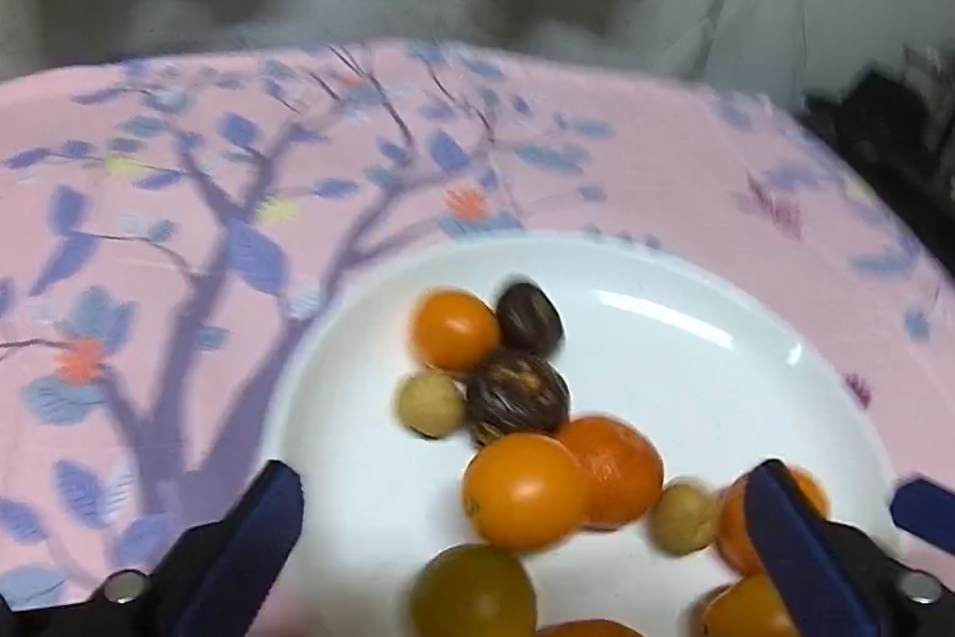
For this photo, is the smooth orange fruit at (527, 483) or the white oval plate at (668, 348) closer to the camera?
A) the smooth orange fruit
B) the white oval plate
A
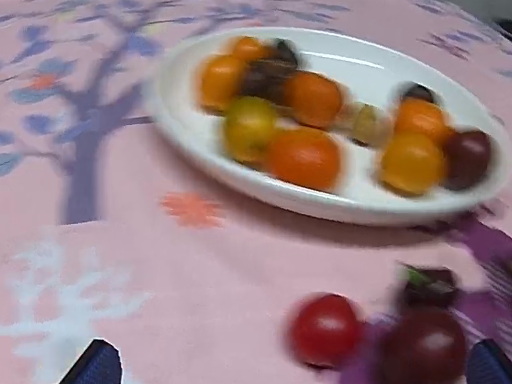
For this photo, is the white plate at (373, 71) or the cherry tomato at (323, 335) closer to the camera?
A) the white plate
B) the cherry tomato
B
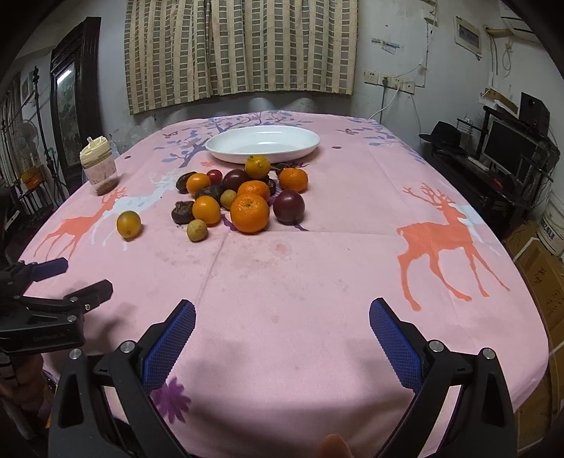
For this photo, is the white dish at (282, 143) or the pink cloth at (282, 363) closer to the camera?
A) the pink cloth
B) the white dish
A
